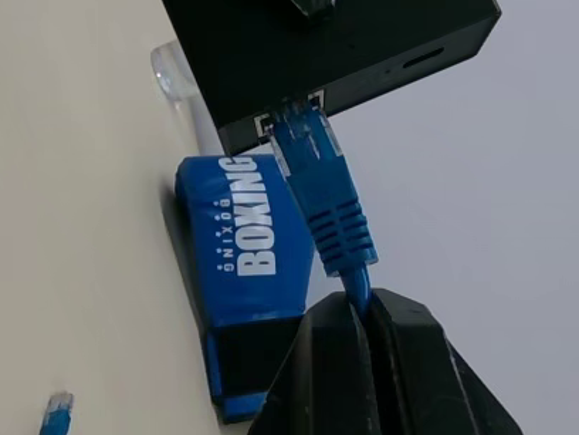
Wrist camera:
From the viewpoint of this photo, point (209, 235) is 0.53 metres away.
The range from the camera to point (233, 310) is 0.53 metres.
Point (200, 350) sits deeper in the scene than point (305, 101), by 0.45 metres.
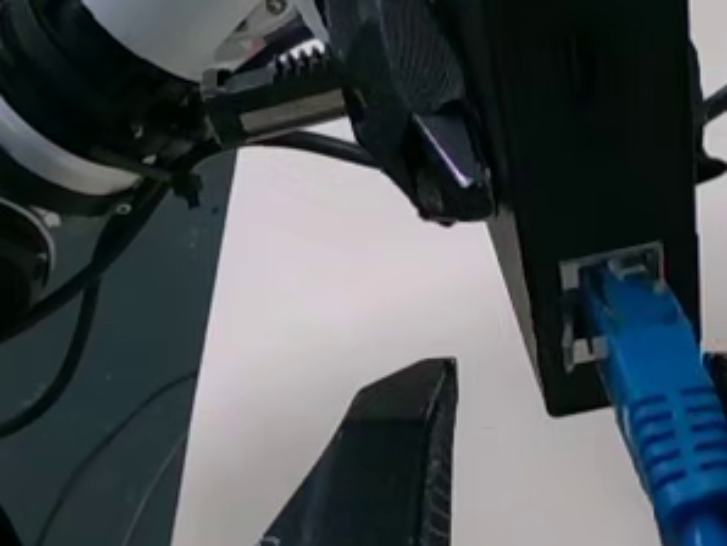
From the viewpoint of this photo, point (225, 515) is 0.39 metres away.
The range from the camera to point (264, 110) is 0.17 metres.
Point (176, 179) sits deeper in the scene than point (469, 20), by 0.17 metres.
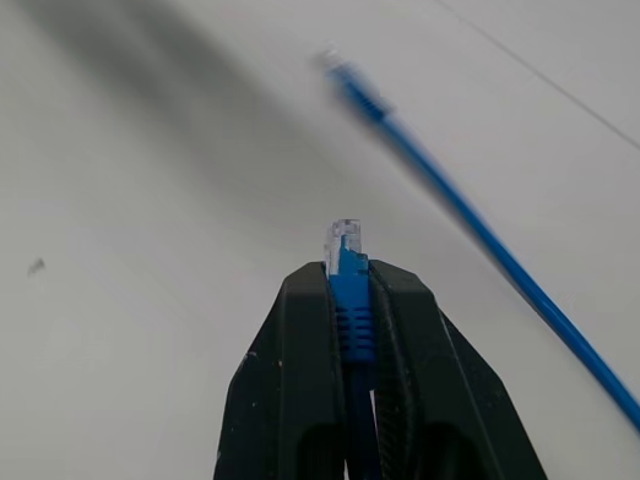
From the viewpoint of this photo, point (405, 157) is 0.20 metres away.
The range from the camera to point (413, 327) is 0.07 metres.
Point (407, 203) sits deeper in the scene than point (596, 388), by 0.03 metres.
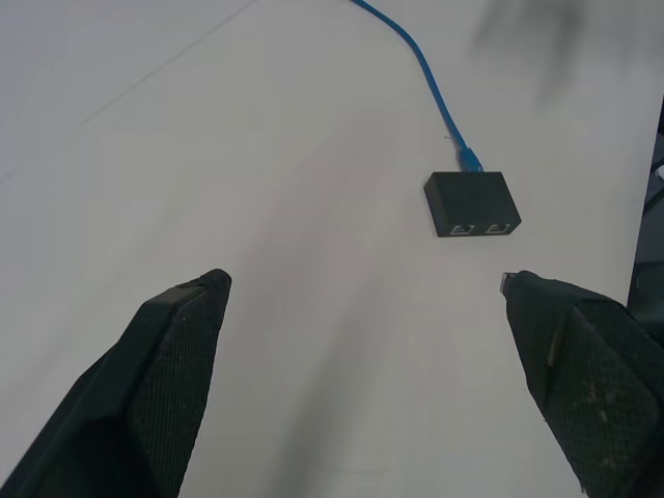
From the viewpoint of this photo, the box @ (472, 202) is 0.26 metres away.
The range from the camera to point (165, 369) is 0.07 metres.
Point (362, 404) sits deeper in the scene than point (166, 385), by 0.14 metres.
